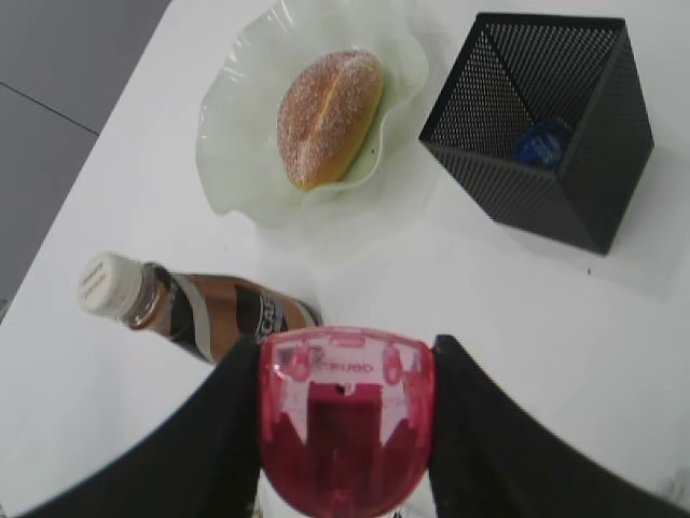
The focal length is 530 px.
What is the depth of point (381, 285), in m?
0.375
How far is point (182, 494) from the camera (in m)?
0.064
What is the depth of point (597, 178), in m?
0.255
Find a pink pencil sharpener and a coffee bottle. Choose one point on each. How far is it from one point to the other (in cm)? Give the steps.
Pink pencil sharpener: at (345, 416), depth ≈ 9.9 cm
Coffee bottle: at (204, 308), depth ≈ 31.2 cm
Gap across the image ≈ 8.4 cm
Depth gap = 31.2 - 9.9 = 21.3 cm
Total distance = √(gap across the image² + depth gap²) = √(8.4² + 21.3²) = 22.9 cm
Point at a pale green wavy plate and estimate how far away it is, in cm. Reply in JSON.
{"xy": [244, 152], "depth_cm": 46.9}
